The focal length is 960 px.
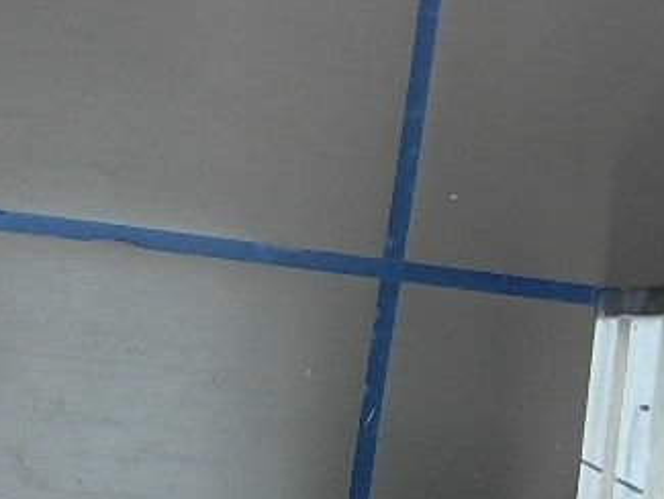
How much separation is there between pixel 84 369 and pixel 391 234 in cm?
16.1

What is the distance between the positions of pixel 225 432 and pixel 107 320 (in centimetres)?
7.9

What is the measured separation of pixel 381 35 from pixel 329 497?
0.222 metres

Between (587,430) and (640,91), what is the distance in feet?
0.603

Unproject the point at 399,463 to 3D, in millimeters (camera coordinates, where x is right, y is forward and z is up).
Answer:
(33, 462, -104)

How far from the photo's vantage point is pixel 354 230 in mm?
459

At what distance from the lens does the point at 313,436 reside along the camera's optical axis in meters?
0.460

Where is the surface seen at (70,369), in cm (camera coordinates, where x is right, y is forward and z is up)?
(-12.6, 45.4, -5.8)

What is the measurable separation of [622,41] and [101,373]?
0.958ft

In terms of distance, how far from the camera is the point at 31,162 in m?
0.451

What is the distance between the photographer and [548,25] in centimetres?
46.1

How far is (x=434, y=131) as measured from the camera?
460 millimetres

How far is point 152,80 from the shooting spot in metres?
0.453

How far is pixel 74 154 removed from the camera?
0.452m

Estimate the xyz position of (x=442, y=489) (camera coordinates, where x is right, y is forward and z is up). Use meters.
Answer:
(0.054, 0.463, -0.118)

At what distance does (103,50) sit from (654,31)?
10.14 inches

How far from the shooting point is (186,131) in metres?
0.454

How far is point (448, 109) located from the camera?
46.0 cm
